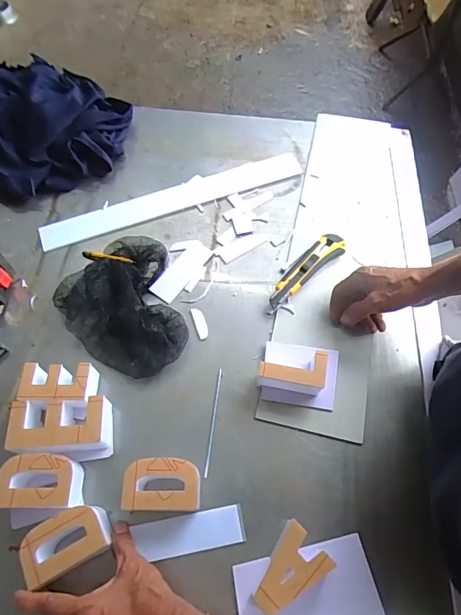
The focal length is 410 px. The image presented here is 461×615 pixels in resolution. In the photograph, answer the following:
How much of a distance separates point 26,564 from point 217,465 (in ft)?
0.725

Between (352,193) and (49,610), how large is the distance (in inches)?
27.18

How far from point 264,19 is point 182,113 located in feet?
6.621

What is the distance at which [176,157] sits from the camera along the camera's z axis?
29.49 inches

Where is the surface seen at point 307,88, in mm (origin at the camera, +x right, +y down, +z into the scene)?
(394, -1117, 2079)

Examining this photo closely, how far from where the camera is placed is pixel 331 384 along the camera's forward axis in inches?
21.27

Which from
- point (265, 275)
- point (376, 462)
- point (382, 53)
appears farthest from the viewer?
point (382, 53)

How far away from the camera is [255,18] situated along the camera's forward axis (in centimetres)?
234.2

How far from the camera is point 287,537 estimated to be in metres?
0.432

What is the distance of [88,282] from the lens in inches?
22.93

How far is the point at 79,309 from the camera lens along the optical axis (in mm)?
569

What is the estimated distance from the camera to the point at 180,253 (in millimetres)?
648

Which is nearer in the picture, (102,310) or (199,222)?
(102,310)

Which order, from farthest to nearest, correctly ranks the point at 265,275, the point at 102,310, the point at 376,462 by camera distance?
the point at 265,275 → the point at 102,310 → the point at 376,462

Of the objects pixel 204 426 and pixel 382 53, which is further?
pixel 382 53

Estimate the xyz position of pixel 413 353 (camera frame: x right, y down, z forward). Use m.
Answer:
(0.259, 0.066, 0.577)

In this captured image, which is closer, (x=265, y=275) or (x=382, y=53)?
(x=265, y=275)

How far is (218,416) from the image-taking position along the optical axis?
52.6 centimetres

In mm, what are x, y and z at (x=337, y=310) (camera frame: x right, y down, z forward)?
(152, 4, 579)

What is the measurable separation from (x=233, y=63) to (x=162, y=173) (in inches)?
68.72

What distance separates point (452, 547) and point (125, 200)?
0.647 metres

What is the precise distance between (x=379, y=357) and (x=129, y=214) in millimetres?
454

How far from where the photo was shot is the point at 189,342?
22.50 inches
